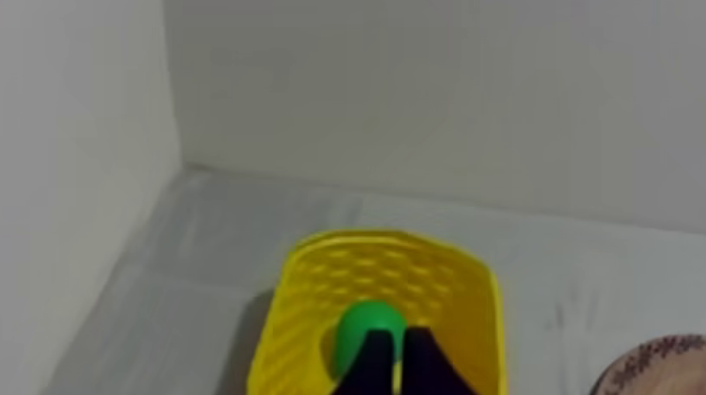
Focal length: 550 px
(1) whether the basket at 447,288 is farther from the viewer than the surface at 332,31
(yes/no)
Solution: No
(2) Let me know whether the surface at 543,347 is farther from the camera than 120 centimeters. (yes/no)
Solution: No
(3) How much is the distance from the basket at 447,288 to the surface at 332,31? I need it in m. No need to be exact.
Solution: Approx. 0.34 meters
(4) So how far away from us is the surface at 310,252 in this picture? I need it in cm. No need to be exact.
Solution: Approx. 49 centimeters
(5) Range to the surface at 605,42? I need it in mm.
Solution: Approx. 575 millimeters
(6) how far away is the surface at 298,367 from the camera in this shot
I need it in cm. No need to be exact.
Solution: Approx. 47 centimeters
